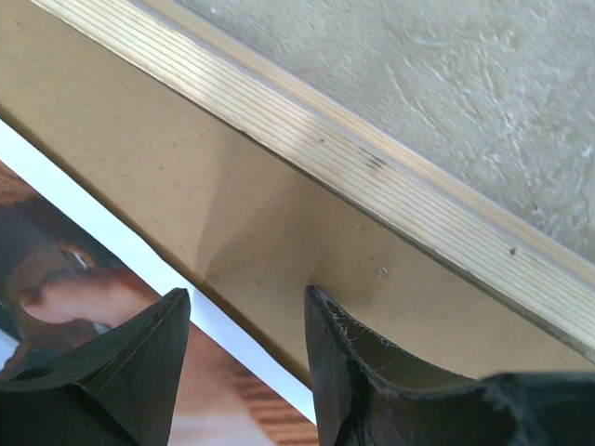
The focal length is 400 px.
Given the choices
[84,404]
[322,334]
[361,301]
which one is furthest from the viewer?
[361,301]

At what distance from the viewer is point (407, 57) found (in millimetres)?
124

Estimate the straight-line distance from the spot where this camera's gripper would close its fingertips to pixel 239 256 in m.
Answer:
0.016

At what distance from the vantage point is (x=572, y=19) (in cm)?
11.6

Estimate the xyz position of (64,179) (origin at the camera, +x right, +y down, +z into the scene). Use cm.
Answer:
(-9.3, -1.7, 15.1)

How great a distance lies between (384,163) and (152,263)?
0.098 meters

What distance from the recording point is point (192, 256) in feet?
0.518

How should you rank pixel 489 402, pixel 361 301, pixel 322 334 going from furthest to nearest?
pixel 361 301
pixel 322 334
pixel 489 402

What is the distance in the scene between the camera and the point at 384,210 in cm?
14.1

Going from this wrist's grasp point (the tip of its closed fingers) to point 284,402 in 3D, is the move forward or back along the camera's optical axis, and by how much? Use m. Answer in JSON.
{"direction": "forward", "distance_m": 0.027}

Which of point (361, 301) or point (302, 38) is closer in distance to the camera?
point (302, 38)

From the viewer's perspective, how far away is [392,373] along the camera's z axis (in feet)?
0.236

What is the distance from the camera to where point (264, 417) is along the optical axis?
0.582 feet

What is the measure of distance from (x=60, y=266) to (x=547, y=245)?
0.188 m

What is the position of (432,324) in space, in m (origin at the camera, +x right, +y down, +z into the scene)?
(0.051, 0.039, 0.155)

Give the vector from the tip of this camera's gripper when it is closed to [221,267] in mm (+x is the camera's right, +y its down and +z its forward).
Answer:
(-12, -9, 11)

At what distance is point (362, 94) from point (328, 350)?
0.262 feet

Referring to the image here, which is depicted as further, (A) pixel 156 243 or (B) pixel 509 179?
(A) pixel 156 243

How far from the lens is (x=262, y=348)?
0.546ft

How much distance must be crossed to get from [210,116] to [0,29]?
0.272ft

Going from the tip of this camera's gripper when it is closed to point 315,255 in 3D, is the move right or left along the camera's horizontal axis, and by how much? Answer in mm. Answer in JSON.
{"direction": "right", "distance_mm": 25}

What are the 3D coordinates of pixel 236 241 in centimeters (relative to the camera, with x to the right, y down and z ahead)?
(-2.4, 0.7, 15.3)

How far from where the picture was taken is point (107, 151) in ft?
0.480

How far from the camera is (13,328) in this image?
0.595ft

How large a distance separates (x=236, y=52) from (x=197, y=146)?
0.114 feet

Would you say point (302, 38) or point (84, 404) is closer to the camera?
point (84, 404)

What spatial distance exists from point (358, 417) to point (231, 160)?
0.323 feet
